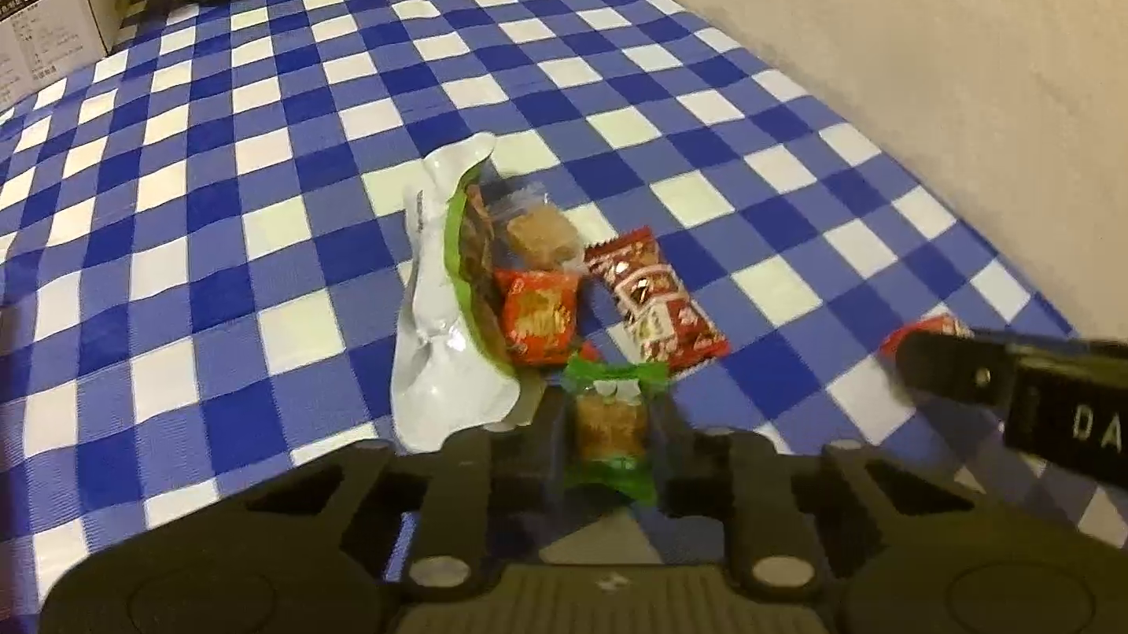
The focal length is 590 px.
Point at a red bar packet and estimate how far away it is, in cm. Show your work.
Location: (653, 289)
Edge pixels: (621, 237), (692, 368)
Size in pixels = √((692 - 621)² + (368 - 237)²) = 149 px
Actual size ≈ 5.2 cm
Depth = focal length × actual size / size in pixels = 590 × 5.2 / 149 = 20.6 cm
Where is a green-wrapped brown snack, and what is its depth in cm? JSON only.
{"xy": [612, 441], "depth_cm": 13.6}
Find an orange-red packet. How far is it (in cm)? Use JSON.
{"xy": [539, 315], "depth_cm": 17.5}
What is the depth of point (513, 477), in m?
0.091
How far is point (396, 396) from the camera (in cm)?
16.0
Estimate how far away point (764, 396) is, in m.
0.184
